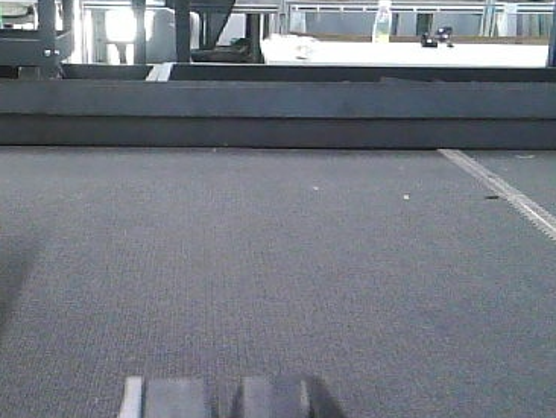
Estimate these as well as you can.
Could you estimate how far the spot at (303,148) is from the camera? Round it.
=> 94 centimetres
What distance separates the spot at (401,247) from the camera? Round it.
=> 64 centimetres
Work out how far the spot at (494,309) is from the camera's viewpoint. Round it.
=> 54 centimetres
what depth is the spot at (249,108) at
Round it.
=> 92 centimetres
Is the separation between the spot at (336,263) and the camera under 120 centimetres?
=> yes
